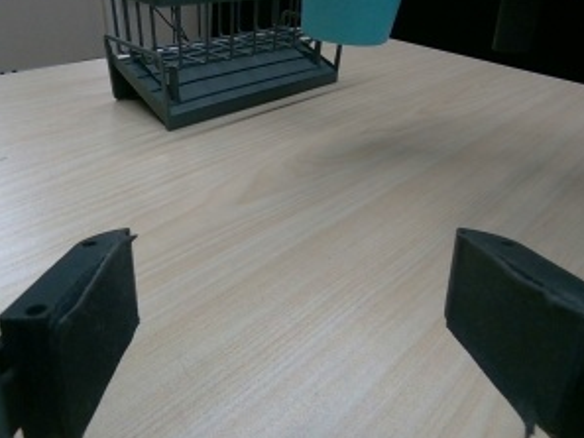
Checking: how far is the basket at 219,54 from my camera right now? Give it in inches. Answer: Roughly 17.3 in.
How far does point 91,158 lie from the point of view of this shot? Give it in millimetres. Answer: Roughly 304 mm.
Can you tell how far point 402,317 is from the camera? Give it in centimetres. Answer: Roughly 20.8 cm.
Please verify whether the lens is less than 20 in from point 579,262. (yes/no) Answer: Yes.
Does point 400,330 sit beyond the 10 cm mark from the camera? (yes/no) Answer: Yes.
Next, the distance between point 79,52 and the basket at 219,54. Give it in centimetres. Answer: Roughly 136.2 cm.
